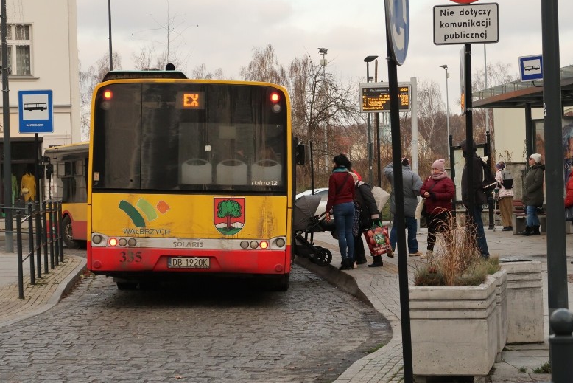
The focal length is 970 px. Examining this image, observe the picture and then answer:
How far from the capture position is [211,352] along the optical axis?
8.70 m

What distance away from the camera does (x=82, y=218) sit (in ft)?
73.4

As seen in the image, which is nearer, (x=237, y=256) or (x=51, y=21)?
(x=237, y=256)

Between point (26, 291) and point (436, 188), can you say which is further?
point (436, 188)

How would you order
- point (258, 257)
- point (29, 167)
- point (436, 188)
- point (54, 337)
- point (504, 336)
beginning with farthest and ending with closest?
point (29, 167), point (436, 188), point (258, 257), point (54, 337), point (504, 336)

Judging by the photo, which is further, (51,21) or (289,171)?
(51,21)

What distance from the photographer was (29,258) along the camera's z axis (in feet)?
46.5

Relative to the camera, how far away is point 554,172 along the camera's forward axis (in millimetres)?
6013

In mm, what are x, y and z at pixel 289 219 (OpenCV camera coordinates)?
(32, 349, 12118)

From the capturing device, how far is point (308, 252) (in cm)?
1616

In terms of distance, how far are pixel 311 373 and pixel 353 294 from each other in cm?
584

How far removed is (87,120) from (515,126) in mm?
30958

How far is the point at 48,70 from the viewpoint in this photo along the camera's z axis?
3632 cm

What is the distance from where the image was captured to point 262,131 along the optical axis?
12247mm

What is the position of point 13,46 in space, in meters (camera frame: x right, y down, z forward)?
(-10.19, -5.42, 36.15)

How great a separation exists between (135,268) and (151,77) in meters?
2.49

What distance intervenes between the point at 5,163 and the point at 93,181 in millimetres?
11323

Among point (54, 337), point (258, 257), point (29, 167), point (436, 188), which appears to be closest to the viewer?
point (54, 337)

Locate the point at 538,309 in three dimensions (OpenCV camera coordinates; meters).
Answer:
(2.08, 0.97, 8.03)

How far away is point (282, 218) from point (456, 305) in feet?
18.3

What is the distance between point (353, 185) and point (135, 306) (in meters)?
4.36

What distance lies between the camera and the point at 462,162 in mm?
25734

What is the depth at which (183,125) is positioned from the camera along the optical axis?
40.2 ft
